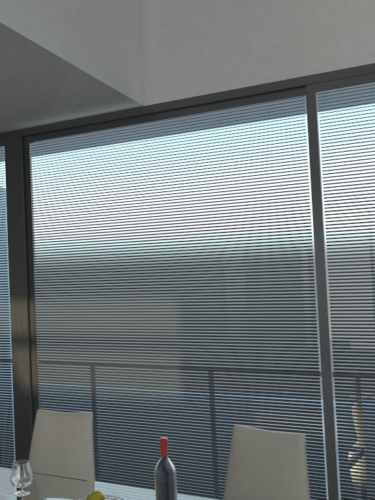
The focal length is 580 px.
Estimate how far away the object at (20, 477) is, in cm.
245.5
